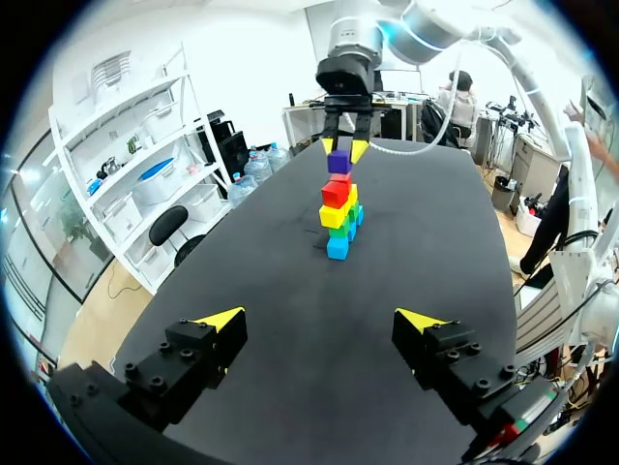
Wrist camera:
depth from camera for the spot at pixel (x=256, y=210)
518 mm.
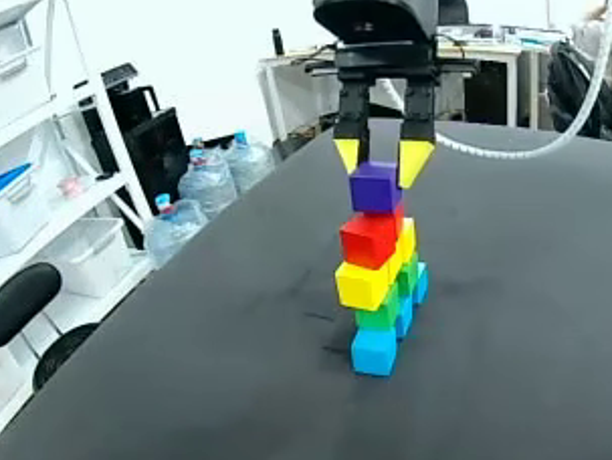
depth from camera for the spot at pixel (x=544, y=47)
2131 mm.
